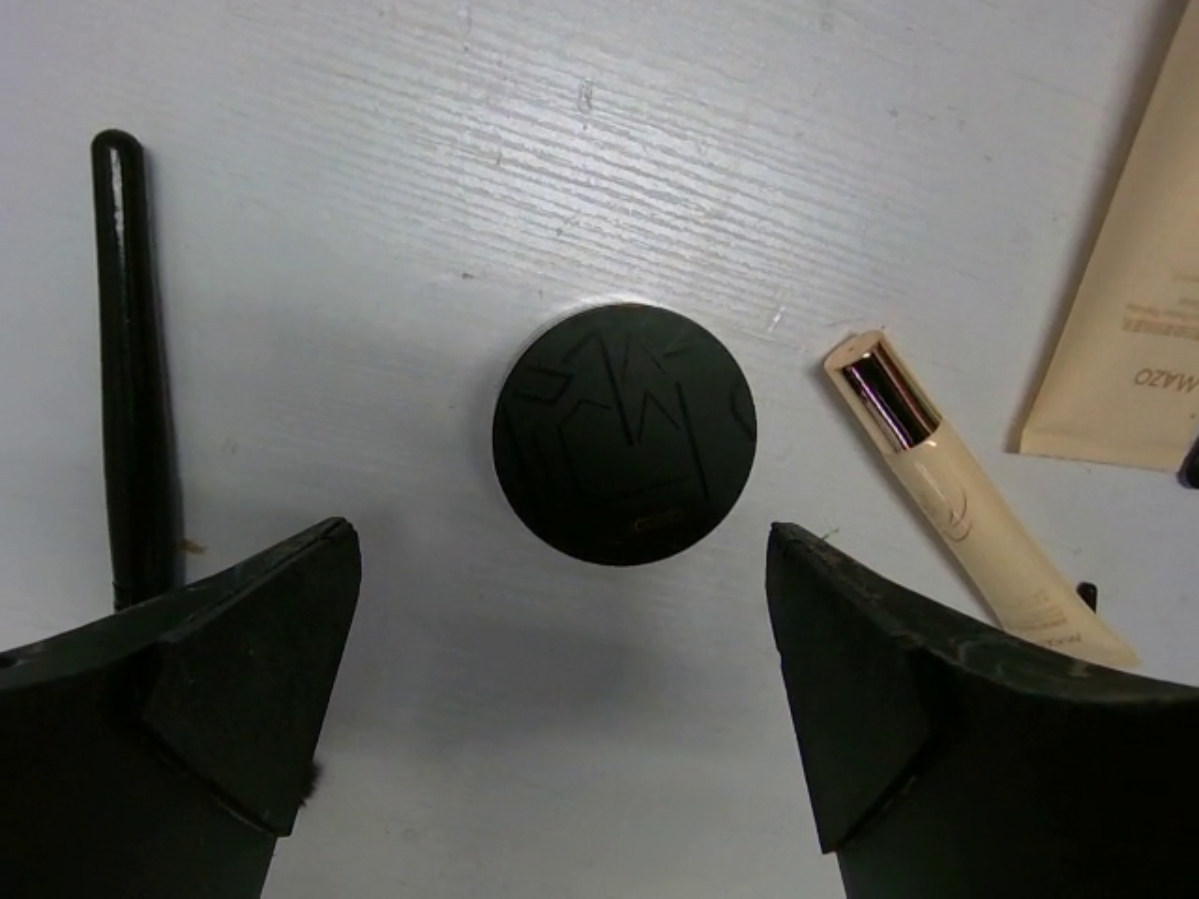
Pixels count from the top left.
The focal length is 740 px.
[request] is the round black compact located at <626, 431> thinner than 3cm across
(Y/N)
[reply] N.
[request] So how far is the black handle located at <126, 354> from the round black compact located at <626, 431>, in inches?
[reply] About 4.7in.
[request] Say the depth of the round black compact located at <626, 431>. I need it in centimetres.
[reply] About 17.0cm.
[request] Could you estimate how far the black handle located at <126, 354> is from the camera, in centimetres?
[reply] About 17.3cm.
